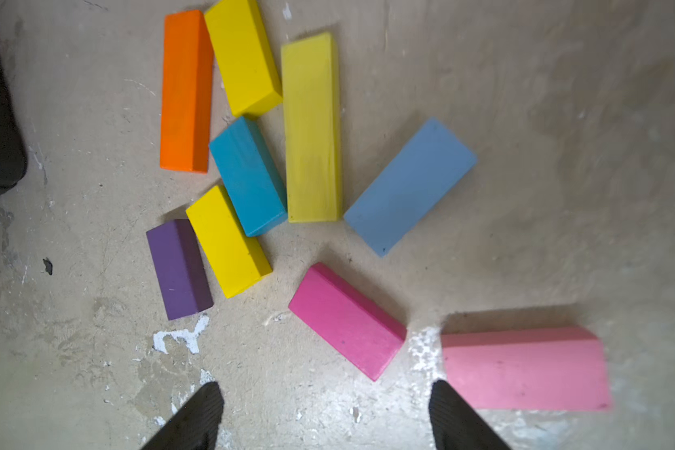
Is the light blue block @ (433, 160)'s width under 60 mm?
yes

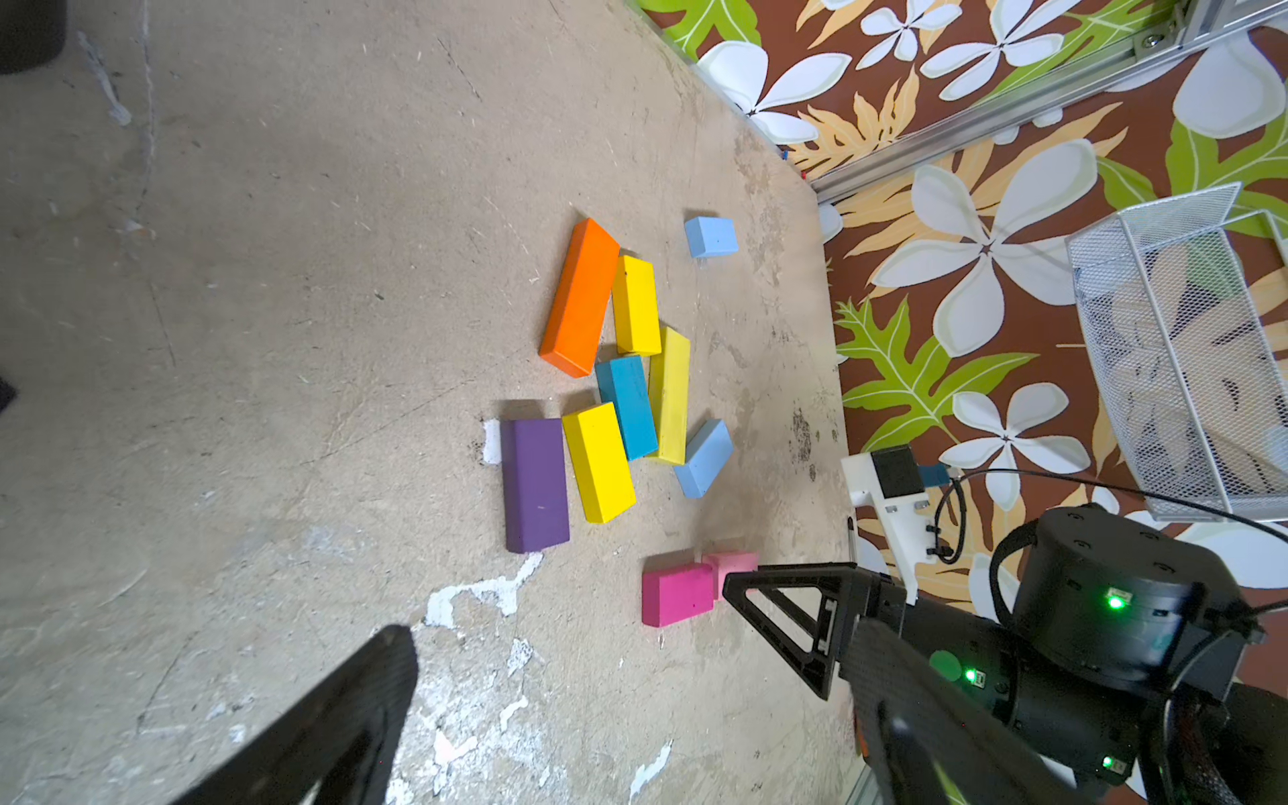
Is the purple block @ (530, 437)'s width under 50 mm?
yes

